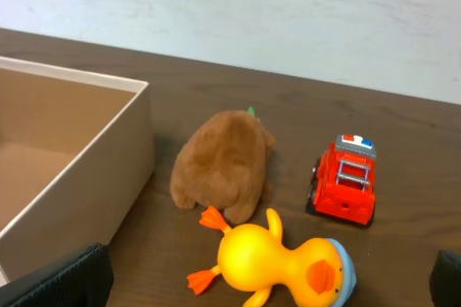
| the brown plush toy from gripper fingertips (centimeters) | 20.0 |
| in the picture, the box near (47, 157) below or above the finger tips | above |
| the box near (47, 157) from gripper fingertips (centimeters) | 34.6 |
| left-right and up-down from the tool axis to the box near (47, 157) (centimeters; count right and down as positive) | (-23.3, 8.0) |
